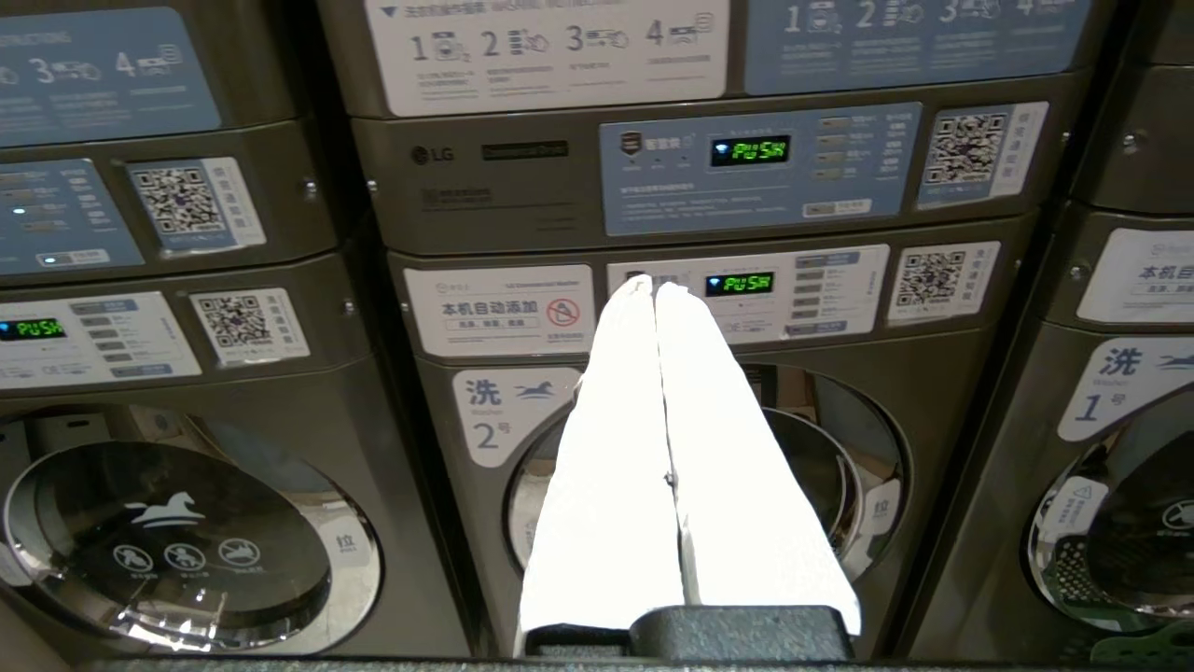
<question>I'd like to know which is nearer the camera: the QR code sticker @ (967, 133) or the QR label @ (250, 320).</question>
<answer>the QR code sticker</answer>
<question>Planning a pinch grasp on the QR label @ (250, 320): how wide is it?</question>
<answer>0.098 metres</answer>
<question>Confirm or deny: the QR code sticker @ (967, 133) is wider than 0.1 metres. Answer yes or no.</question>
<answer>no</answer>
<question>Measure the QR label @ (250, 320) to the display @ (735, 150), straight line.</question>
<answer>0.517 metres</answer>
